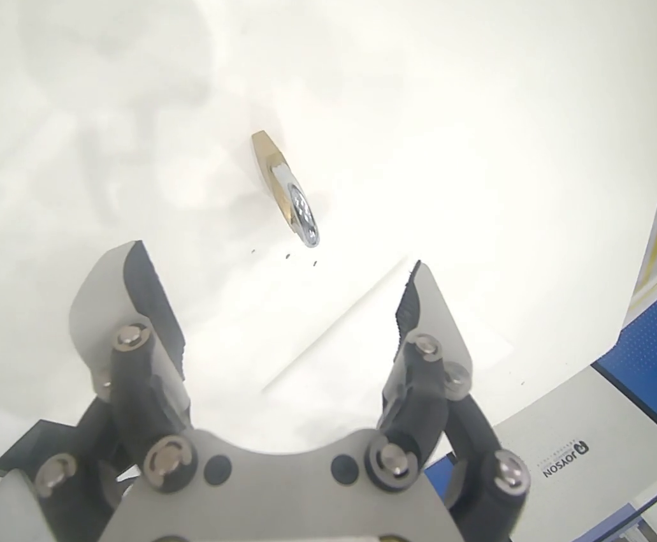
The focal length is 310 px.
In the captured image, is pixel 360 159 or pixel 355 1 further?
pixel 360 159

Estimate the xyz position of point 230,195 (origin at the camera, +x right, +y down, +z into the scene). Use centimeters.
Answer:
(-5.4, -4.2, 16.1)

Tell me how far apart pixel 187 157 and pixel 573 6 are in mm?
235

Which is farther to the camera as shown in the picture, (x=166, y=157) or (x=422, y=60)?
(x=422, y=60)

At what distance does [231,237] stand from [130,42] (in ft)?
0.340

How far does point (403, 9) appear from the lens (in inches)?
5.41

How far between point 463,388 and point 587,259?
40.4 centimetres

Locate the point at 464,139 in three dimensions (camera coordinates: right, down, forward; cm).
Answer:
(8.6, -8.3, 19.8)

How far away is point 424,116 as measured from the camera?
0.177 m

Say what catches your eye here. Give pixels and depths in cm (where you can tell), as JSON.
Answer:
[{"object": "lock", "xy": [283, 192]}, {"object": "white table", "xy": [466, 83], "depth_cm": 17.4}]

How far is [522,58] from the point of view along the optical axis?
0.585ft

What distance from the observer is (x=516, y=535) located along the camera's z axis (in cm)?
237.1

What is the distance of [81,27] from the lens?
95 mm

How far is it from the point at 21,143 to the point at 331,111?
0.144 metres

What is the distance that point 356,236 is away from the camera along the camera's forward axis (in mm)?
215

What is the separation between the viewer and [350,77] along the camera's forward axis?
0.147 meters

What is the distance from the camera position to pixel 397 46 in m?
0.147

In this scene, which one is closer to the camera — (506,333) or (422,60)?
(422,60)
